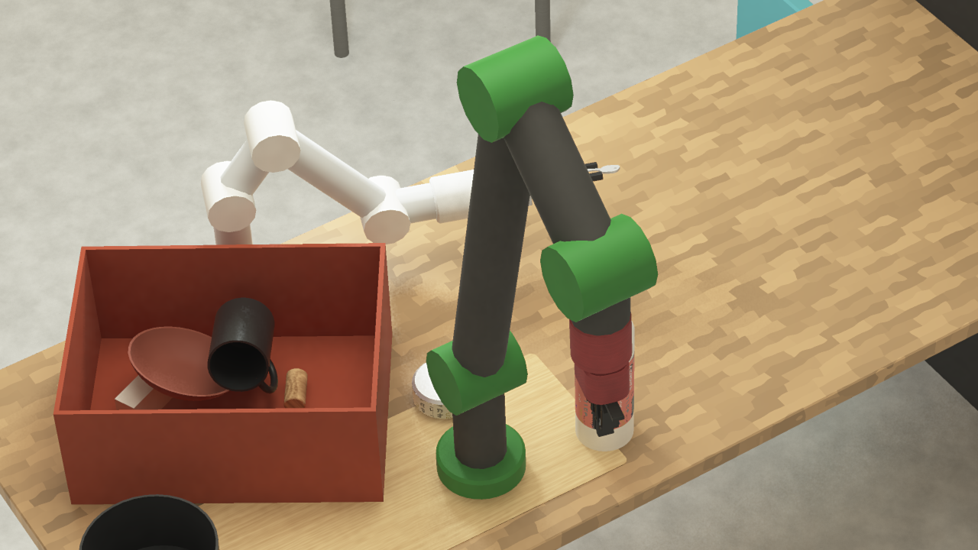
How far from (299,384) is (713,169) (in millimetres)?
718

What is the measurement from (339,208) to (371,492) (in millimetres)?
1489

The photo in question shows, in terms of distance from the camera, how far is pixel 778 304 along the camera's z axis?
3.86 metres

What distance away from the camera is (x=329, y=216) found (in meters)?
5.03

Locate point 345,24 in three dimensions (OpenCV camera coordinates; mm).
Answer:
(-267, -467, 5294)

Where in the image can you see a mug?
(242,347)

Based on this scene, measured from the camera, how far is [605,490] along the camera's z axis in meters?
3.63

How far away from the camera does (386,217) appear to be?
12.510ft

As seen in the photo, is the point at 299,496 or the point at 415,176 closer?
the point at 299,496

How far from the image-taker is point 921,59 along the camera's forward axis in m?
4.22

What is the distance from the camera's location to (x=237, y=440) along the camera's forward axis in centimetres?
355.0

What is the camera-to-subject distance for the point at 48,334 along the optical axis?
484.2cm

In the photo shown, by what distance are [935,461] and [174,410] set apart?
1.54 metres

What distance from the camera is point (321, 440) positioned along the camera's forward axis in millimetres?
3548

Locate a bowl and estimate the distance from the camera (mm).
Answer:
(175, 363), 3742 mm

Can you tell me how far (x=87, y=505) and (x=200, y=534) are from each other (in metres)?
0.19

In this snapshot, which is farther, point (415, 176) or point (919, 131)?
point (415, 176)

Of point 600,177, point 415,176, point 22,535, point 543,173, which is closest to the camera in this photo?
point 543,173

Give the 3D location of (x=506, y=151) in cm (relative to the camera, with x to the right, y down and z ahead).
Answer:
(2.0, -13.5, 312.4)
